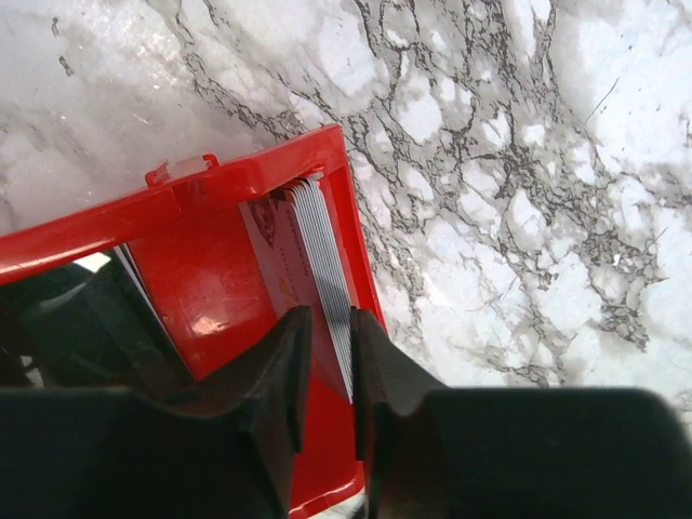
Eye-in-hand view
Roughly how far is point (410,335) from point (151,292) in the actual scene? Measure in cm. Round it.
13 centimetres
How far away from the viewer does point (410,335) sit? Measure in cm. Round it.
24 centimetres
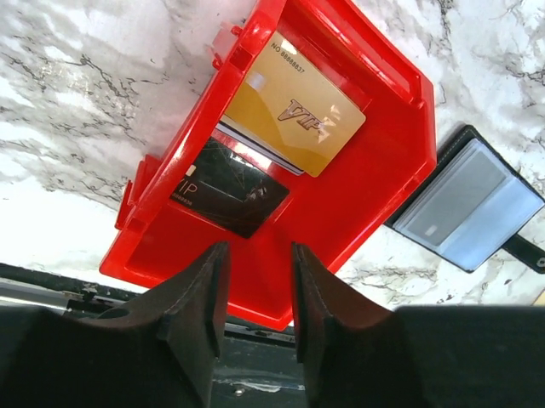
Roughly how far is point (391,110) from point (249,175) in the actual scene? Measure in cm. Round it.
10 centimetres
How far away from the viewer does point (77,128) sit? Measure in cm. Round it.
20 centimetres
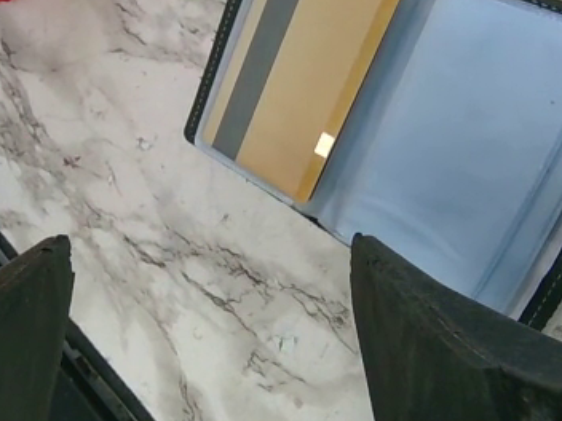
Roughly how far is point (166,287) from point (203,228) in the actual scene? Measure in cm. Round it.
4 centimetres
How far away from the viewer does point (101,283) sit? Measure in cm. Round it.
33 centimetres
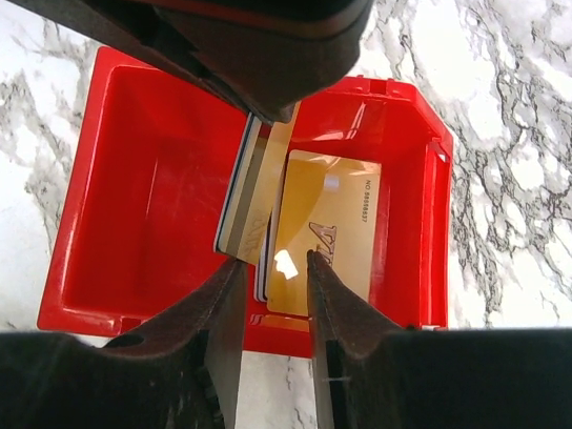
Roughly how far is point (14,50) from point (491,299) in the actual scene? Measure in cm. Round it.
33 centimetres
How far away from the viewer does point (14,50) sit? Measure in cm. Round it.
26 centimetres
